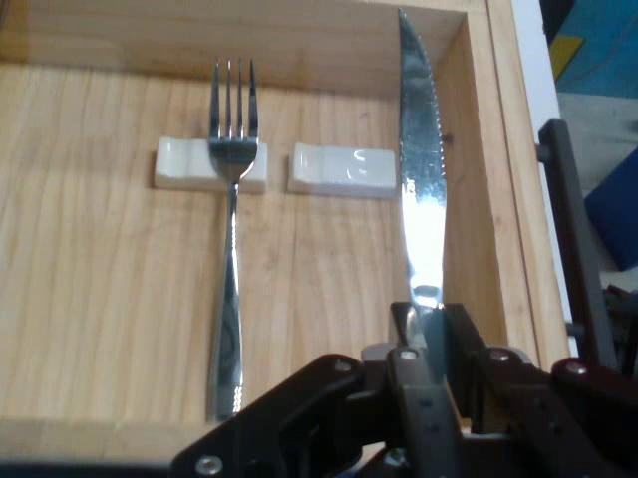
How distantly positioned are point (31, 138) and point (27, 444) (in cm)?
22.9

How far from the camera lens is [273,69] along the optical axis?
0.441 meters

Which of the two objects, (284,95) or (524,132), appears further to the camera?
(284,95)

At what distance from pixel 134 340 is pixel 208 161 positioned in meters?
0.124

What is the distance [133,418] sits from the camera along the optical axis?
341 millimetres

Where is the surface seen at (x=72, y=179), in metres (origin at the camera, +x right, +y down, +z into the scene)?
(-0.163, -0.039, 0.402)

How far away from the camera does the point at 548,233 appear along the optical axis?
0.332 m

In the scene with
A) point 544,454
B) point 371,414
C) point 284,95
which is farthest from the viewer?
point 284,95

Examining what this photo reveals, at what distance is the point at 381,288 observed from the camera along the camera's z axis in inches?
15.61

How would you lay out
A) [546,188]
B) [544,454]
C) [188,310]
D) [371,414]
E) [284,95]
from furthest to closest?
[284,95] > [546,188] > [188,310] > [371,414] > [544,454]

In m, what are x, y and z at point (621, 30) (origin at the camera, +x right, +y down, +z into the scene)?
(0.590, -0.408, 1.189)

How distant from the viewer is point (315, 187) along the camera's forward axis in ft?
1.346

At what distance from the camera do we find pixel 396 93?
46.1 cm

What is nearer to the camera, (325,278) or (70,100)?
(325,278)

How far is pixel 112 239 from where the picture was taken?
386 millimetres

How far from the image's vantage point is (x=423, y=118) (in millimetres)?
197

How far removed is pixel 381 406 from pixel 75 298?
282mm

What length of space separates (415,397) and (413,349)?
27mm

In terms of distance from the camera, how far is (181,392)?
35.0 cm

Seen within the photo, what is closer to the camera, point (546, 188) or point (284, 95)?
point (546, 188)

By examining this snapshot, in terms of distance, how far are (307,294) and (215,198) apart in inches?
3.60

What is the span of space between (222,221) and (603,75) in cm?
116.6

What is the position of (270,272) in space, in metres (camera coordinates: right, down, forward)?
(-0.032, 0.022, 0.390)
